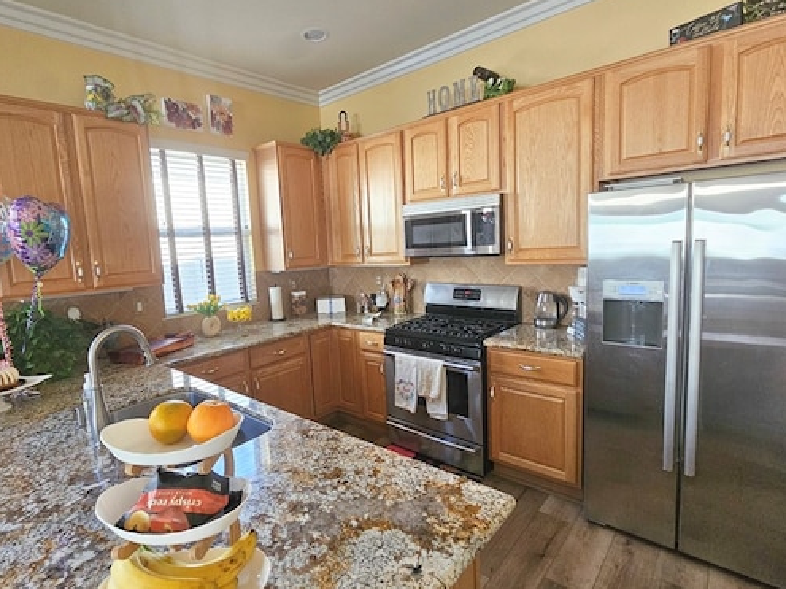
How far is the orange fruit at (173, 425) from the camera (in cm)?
88.1
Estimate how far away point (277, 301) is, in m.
3.459
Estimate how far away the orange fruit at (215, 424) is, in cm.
85.5
